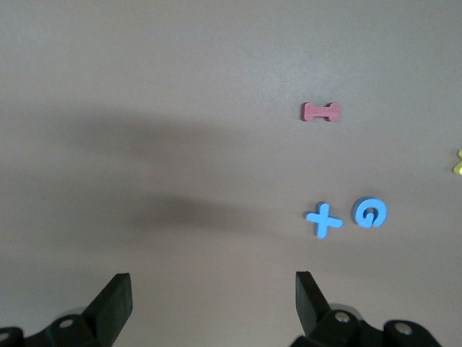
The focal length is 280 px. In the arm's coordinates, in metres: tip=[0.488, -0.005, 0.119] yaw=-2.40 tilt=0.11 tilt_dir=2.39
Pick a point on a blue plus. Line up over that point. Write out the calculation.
Blue plus: pixel (325, 220)
Where the gripper would land: (219, 206)
Error right in the image ≈ 0.106 m
Error up in the image ≈ -0.014 m
Image right, in the arm's axes = (cos(yaw), sin(yaw)) = (cos(-2.40), sin(-2.40)) = (-0.737, -0.675)
Image up, in the arm's axes = (-sin(yaw), cos(yaw)) = (0.675, -0.737)
Move = error right × image right + error up × image up = 0.106 × (-0.737, -0.675) + (-0.014) × (0.675, -0.737) = (-0.088, -0.061) m
Goal = tip + move = (0.488, -0.005) + (-0.088, -0.061) = (0.400, -0.066) m
Distance to move = √((-0.088)² + (-0.061)²) = 0.107 m
Already lined up (within 0.02 m)? 0.107 ≥ 0.02, so no
